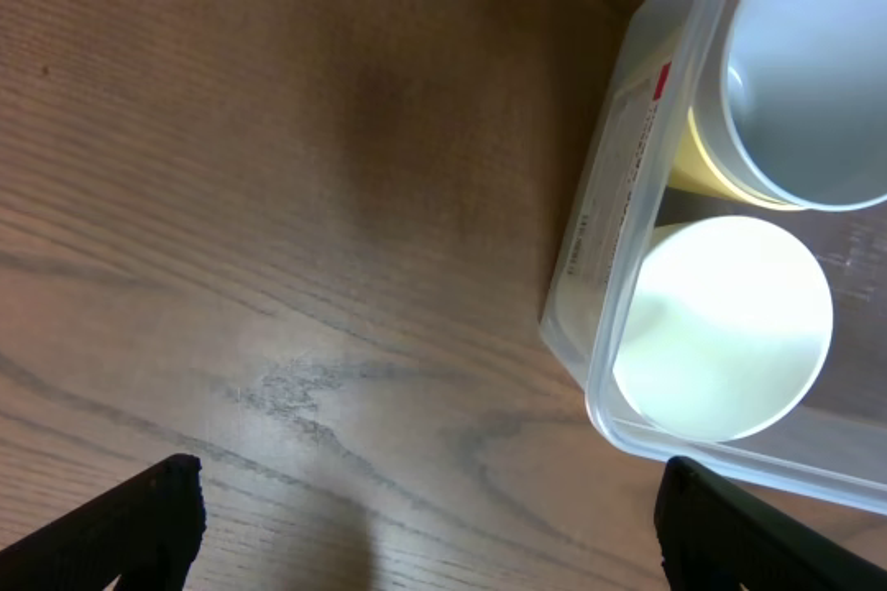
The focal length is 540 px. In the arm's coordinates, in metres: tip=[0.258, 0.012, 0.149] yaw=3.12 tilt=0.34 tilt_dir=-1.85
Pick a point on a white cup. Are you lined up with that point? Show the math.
White cup: pixel (726, 334)
Spot straight below the gripper: (389, 324)
Error right in the picture ~ 0.123 m
Error up in the picture ~ 0.008 m
Picture right, in the arm's axes = (cos(yaw), sin(yaw)) = (cos(3.12), sin(3.12)) = (-1.000, 0.022)
Picture up, in the arm's axes = (-sin(yaw), cos(yaw)) = (-0.022, -1.000)
Move = error right * picture right + error up * picture up = 0.123 * (-1.000, 0.022) + 0.008 * (-0.022, -1.000) = (-0.123, -0.005) m
New position = tip + move = (0.258, 0.012) + (-0.123, -0.005) = (0.135, 0.007) m
Distance to move = sqrt((-0.123)**2 + (-0.005)**2) = 0.123 m
Lined up (within 0.02 m)? 0.123 >= 0.02, so no
